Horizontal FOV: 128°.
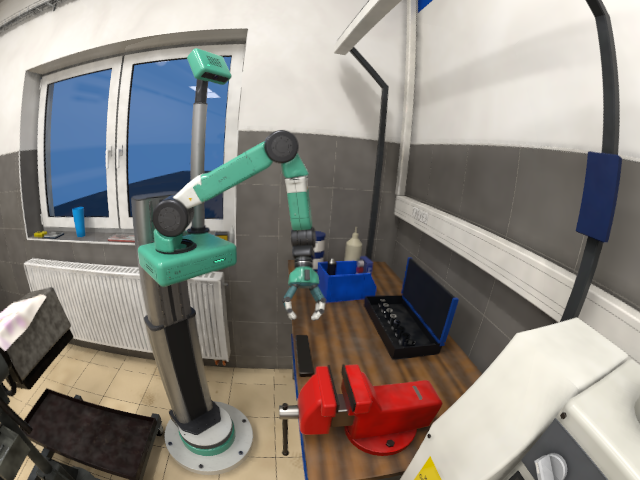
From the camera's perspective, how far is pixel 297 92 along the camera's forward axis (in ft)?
4.362

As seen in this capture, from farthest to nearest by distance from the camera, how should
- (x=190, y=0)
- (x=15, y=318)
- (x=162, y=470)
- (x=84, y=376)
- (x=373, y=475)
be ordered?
(x=84, y=376) > (x=190, y=0) > (x=162, y=470) > (x=15, y=318) > (x=373, y=475)

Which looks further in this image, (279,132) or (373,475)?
(279,132)

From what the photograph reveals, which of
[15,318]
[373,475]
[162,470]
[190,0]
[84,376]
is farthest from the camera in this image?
[84,376]

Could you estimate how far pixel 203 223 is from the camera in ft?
3.319

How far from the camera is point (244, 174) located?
31.25 inches

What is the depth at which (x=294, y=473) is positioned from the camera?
3.476 ft

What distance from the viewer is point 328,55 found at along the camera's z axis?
4.216 feet

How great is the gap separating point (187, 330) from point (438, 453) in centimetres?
103.1

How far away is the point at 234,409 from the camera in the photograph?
137.3cm

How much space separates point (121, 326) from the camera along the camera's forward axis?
143.8 centimetres

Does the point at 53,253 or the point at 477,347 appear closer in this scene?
the point at 477,347

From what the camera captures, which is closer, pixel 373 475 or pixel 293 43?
pixel 373 475

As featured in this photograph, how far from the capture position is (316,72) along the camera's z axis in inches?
51.48

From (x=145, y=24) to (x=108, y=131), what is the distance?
697 millimetres

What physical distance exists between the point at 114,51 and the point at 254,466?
2479 mm

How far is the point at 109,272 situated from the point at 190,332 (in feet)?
2.432

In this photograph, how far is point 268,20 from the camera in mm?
1182

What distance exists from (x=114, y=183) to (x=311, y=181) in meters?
1.260

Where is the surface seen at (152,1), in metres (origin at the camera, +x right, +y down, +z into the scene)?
(-0.951, -1.355, 1.026)

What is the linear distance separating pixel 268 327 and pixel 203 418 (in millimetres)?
697

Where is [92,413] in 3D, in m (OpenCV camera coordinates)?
(-1.145, 0.873, 0.930)

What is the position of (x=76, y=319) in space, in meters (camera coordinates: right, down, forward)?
(-1.636, 0.534, 1.386)
